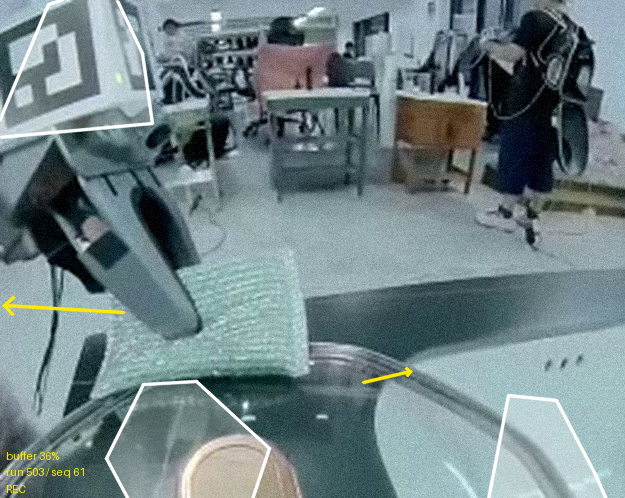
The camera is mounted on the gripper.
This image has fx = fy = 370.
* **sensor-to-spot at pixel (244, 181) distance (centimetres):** 335
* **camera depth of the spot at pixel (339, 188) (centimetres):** 322
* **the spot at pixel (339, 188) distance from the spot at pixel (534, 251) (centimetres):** 157
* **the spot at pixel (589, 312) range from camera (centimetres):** 32
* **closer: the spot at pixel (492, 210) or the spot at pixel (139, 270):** spot at pixel (139, 270)
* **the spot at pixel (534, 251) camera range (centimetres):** 242
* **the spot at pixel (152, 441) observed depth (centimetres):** 17
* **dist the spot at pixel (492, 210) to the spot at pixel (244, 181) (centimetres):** 210
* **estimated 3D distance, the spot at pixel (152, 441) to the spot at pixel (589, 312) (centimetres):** 39
